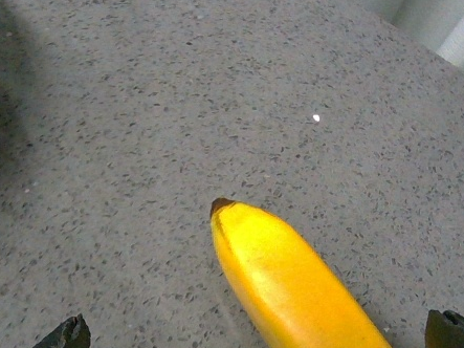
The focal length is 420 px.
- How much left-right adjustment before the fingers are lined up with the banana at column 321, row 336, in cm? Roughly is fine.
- 3cm right
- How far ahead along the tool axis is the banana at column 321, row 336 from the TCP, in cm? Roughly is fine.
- 3cm
